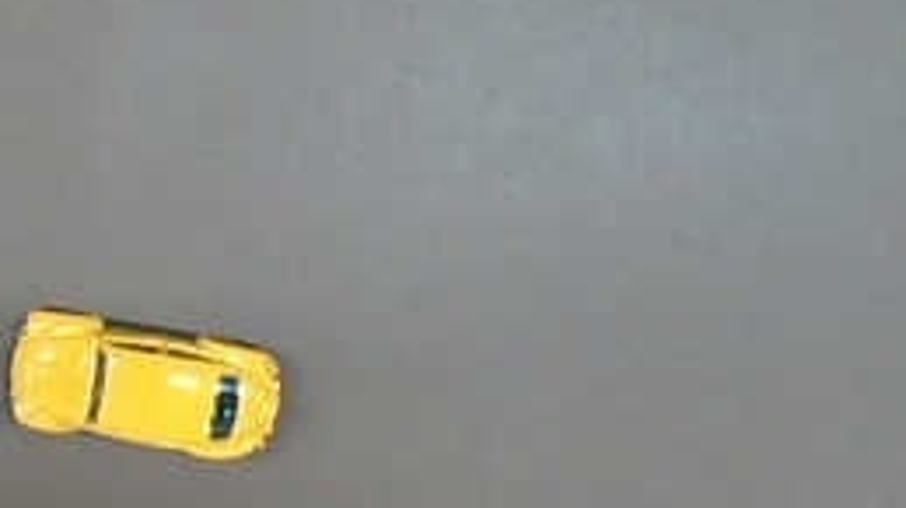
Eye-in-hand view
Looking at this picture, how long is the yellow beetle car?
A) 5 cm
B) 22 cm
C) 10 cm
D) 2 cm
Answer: C
